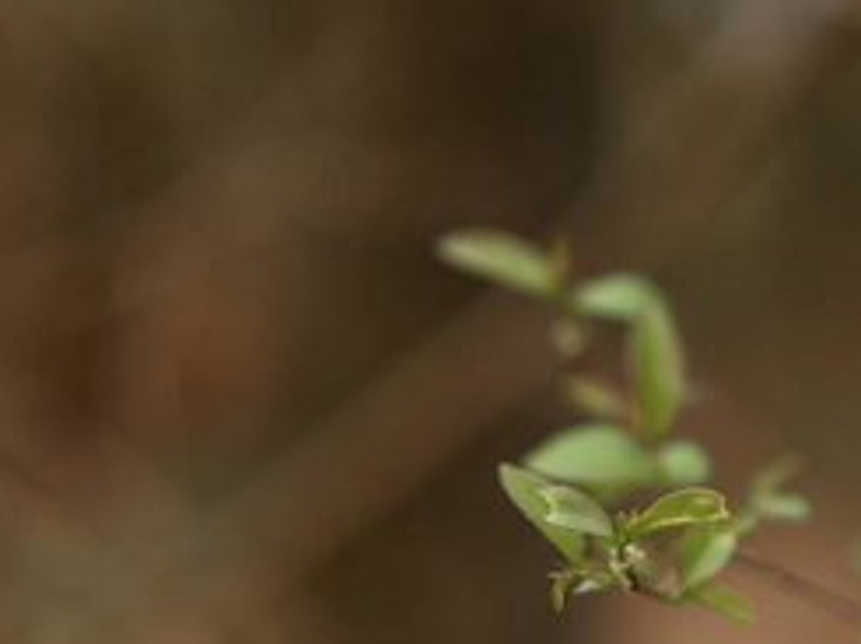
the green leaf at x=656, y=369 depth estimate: 468 mm
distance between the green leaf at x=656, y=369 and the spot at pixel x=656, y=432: 12 mm
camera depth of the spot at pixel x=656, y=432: 466 mm
